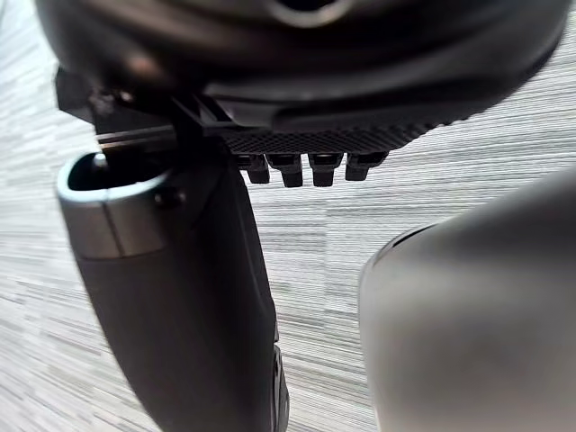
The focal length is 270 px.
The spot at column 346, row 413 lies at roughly 22.2 in from the camera.
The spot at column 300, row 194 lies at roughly 25.5 in from the camera.
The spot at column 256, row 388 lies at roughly 2.6 in from the camera.
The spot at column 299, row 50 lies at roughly 1.7 in from the camera.
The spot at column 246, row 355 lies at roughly 2.4 in from the camera.
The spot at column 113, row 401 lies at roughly 33.2 in from the camera.
